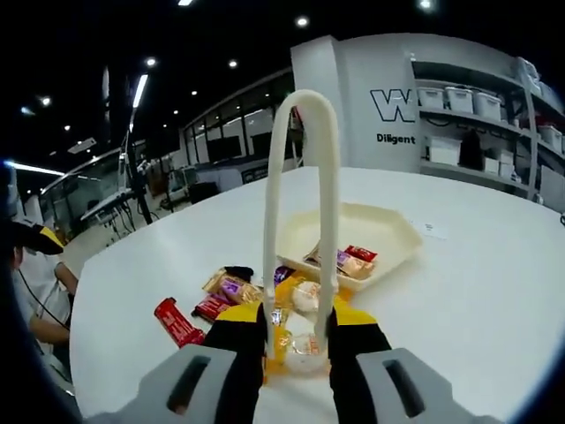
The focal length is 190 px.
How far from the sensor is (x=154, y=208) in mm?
3610

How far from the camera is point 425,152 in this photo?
1603 mm

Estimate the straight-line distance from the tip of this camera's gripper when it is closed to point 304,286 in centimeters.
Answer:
5.5

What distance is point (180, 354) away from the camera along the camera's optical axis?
0.149ft

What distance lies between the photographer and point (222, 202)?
58.6 cm

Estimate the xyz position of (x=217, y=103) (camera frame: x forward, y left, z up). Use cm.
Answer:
(392.0, 198.9, 308.4)

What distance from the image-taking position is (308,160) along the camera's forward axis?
101.59 inches

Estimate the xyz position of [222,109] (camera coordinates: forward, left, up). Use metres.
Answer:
(4.000, 1.836, 2.924)

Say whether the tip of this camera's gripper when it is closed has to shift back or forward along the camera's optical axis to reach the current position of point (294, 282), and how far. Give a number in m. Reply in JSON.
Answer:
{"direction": "forward", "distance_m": 0.066}

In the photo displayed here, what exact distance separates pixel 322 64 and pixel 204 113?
13.000 feet

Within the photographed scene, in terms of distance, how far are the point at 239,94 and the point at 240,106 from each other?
310 millimetres

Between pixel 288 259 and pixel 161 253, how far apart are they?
28.2 cm

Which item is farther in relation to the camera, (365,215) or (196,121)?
(196,121)

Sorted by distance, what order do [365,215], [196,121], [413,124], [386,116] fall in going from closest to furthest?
[365,215] < [413,124] < [386,116] < [196,121]

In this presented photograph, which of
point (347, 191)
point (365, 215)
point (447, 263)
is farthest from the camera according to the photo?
point (347, 191)

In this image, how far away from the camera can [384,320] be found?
0.480ft

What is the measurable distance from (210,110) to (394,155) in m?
4.793

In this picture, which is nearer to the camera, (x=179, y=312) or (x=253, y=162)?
(x=179, y=312)

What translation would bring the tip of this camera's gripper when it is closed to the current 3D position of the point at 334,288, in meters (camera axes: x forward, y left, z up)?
(-0.044, -0.009, 0.023)

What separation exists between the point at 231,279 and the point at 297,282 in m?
0.078

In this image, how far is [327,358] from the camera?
11.0 centimetres

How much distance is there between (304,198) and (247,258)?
0.960ft

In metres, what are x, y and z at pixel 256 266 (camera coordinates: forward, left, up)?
(0.256, 0.052, -0.065)

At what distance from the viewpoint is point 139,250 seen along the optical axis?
0.330 meters

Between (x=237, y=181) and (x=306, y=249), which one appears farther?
(x=237, y=181)

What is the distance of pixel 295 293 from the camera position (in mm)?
177

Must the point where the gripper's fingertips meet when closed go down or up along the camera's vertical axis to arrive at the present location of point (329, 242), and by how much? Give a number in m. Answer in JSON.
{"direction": "up", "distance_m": 0.046}
